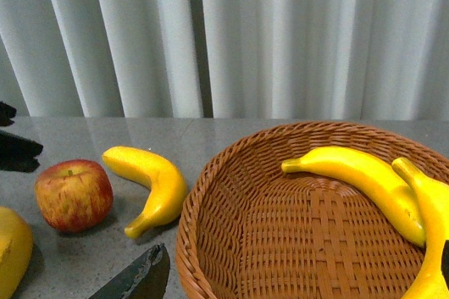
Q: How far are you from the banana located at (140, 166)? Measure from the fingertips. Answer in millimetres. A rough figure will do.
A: 342 mm.
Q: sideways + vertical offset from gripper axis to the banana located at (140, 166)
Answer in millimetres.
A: Left: 160 mm, down: 122 mm.
